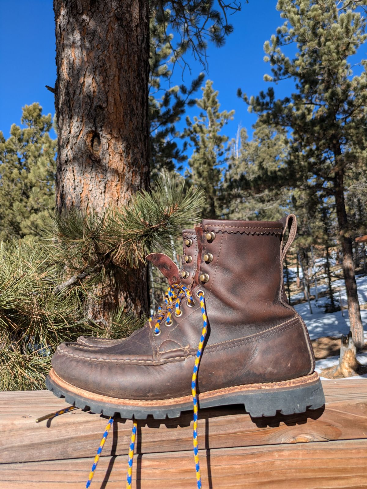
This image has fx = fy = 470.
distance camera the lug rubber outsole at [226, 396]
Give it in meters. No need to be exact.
0.53m
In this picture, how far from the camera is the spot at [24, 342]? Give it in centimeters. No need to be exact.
79cm
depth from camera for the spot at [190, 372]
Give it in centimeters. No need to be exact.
53cm
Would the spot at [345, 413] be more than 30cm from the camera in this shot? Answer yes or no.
yes
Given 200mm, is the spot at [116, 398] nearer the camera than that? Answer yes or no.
no
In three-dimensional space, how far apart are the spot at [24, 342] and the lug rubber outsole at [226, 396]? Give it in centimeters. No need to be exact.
41cm
